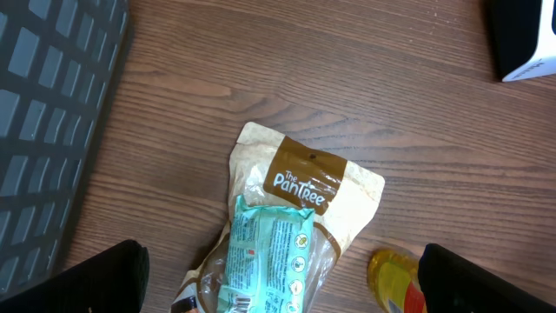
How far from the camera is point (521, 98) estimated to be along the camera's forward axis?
1.077 ft

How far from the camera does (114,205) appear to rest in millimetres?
292

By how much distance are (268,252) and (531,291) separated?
311 millimetres

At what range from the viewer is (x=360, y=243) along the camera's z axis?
307 mm

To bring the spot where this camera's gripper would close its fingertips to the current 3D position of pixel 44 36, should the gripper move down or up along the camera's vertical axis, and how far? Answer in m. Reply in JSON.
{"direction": "up", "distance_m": 0.107}

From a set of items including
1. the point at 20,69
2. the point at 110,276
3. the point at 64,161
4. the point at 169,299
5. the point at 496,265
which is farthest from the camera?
the point at 496,265

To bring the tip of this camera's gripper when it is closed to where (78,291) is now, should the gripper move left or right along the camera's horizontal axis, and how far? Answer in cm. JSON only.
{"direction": "left", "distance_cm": 4.7}

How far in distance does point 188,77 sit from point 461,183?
0.327 m

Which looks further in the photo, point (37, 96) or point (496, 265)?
point (496, 265)

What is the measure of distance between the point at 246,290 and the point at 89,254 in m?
0.173

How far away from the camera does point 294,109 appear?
0.310 metres

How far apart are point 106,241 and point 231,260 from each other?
143 millimetres

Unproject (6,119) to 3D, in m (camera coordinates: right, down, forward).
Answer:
(-0.152, -0.021, 0.155)

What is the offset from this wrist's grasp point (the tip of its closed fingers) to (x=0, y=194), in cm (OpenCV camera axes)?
(-16.3, -1.2, 7.0)

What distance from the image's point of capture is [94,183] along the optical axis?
29.2 centimetres

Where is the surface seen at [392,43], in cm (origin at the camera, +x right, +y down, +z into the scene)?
(13.0, -13.2, 32.2)

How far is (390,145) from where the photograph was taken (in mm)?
315

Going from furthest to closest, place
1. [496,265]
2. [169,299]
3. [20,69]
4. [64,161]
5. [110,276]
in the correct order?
[496,265], [169,299], [64,161], [20,69], [110,276]

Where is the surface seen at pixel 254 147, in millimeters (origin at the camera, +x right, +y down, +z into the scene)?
(-25, -10, 282)

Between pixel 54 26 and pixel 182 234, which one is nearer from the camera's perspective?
pixel 54 26

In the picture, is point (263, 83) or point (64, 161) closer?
point (64, 161)

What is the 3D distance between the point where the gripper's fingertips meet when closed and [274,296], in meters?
0.171

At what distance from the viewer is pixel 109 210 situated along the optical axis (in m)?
0.291

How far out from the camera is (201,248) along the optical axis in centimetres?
29.5

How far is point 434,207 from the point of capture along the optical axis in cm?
31.4

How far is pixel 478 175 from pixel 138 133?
380 millimetres

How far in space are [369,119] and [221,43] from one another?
18.4 centimetres
